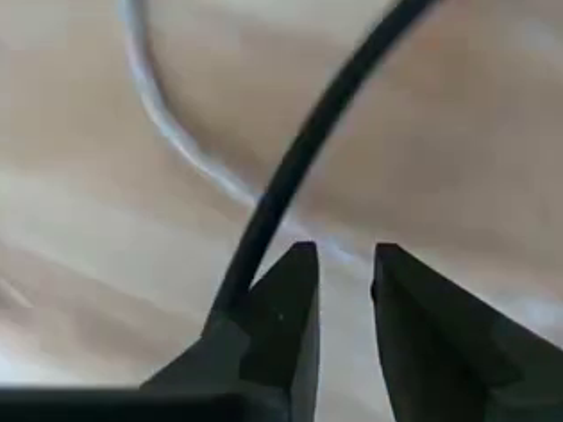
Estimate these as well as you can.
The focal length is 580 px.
In the comparison between the spot at 231,6 and the spot at 65,254, the closer to the camera is the spot at 231,6.
The distance between the lens and the spot at 36,320 is 0.144 m.
From the lens, the spot at 453,204 is about 0.115 m away.
The spot at 410,304 appears at a camera distance of 0.082 m.
